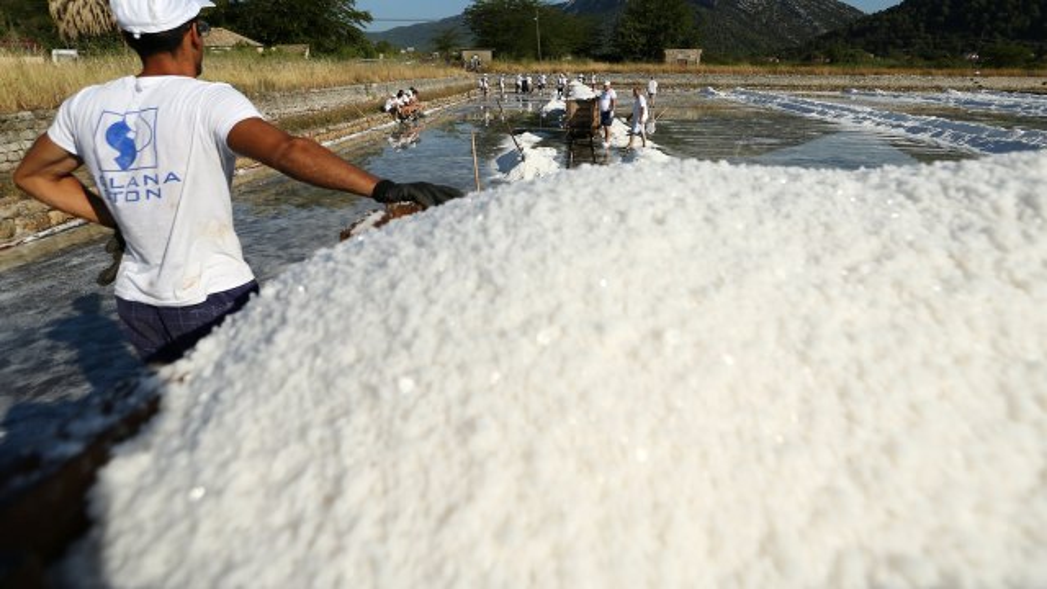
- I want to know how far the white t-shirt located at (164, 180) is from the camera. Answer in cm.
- Roughly 139.1 centimeters.
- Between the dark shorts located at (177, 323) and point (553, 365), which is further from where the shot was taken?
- The dark shorts located at (177, 323) lies farther out.
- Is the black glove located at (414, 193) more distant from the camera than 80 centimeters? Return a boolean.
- True
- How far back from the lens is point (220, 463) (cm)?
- It's roughly 92.8 centimeters from the lens.
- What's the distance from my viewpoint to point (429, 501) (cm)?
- 88.8 centimeters, roughly.
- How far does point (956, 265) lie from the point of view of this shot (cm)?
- Point (956, 265) sits about 108.4 centimeters away.
